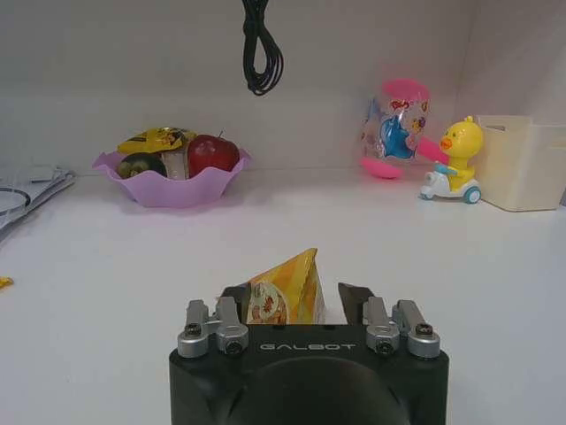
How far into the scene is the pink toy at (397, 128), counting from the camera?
22.8 inches or so.

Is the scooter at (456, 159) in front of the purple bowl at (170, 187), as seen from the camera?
Nope

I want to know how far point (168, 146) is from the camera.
Its depth is about 19.7 inches.

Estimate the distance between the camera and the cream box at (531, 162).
I'd say 18.3 inches.

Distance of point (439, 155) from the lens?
25.8 inches from the camera.

